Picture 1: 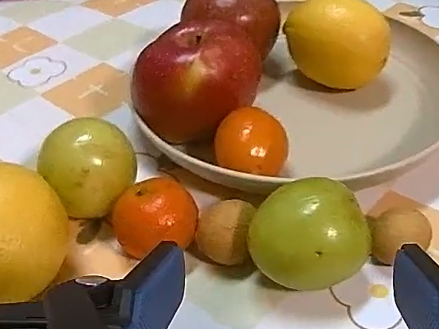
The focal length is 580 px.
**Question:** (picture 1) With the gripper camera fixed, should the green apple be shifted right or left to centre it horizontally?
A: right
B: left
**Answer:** B

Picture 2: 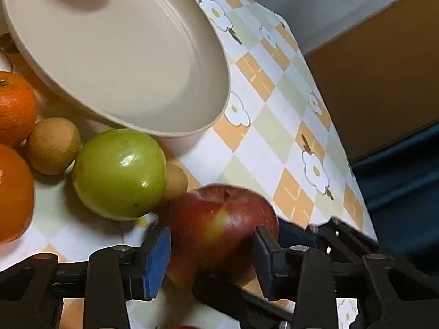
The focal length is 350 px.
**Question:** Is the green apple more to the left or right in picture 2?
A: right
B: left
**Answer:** B

